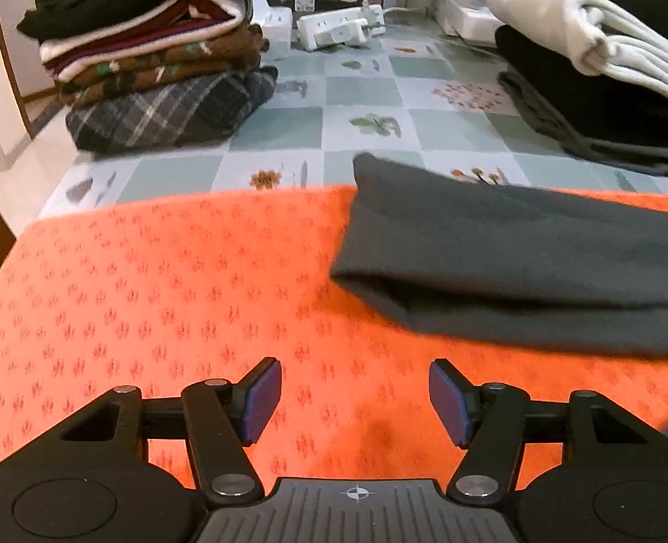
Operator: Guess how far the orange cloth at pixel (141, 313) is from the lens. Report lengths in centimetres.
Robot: ~26.2 cm
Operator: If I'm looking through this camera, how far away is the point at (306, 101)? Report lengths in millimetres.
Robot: ~480 mm
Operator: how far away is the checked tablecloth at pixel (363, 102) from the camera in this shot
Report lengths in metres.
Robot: ~0.478 m
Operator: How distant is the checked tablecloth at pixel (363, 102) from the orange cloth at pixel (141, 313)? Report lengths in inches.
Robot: ~14.2 in
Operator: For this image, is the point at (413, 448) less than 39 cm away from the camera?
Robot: yes
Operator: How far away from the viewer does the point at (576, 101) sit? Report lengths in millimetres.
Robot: ~367 mm
